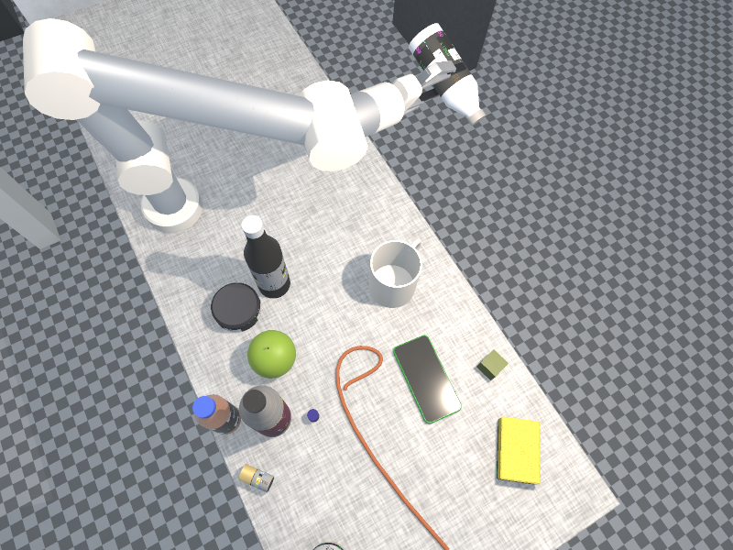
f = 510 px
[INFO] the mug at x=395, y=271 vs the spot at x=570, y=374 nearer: the mug at x=395, y=271
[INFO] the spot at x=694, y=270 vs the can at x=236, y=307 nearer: the can at x=236, y=307
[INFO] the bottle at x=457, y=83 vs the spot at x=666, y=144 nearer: the bottle at x=457, y=83
